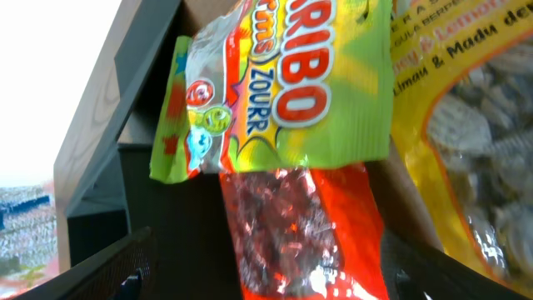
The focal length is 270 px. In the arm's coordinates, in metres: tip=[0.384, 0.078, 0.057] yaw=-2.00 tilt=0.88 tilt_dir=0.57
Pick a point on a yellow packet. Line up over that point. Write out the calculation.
Yellow packet: pixel (461, 46)
Going straight down, the gripper lands at: (325, 226)
Gap right in the picture ≈ 0.050 m
Gap up in the picture ≈ 0.069 m
Picture right, in the arm's axes = (cos(yaw), sin(yaw)) = (cos(-2.00), sin(-2.00)) = (-0.416, -0.909)
Picture up, in the arm's axes = (-sin(yaw), cos(yaw)) = (0.909, -0.416)
Move = gap right × picture right + gap up × picture up = 0.050 × (-0.416, -0.909) + 0.069 × (0.909, -0.416) = (0.042, -0.074) m
Target = tip + move = (0.384, 0.078) + (0.042, -0.074) = (0.426, 0.004) m
Length of the move = √(0.042² + (-0.074)²) = 0.085 m
Already lined up (within 0.02 m)? 0.085 ≥ 0.02, so no
